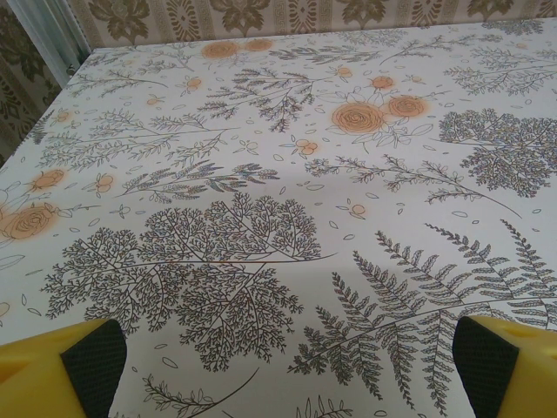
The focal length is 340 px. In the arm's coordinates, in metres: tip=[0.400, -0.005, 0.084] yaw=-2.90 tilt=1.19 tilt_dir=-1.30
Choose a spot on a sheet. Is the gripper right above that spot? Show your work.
Sheet: pixel (287, 209)
Where the gripper would land: (298, 397)
Error right in the image ≈ -0.003 m
Error up in the image ≈ 0.106 m
Image right, in the arm's axes = (cos(yaw), sin(yaw)) = (cos(-2.90), sin(-2.90)) = (-0.971, -0.239)
Image up, in the arm's axes = (-sin(yaw), cos(yaw)) = (0.239, -0.971)
Move = error right × image right + error up × image up = -0.003 × (-0.971, -0.239) + 0.106 × (0.239, -0.971) = (0.028, -0.102) m
Target = tip + move = (0.400, -0.005) + (0.028, -0.102) = (0.428, -0.107) m
Distance to move = √(0.028² + (-0.102)²) = 0.106 m
Lined up (within 0.02 m)? 0.106 ≥ 0.02, so no
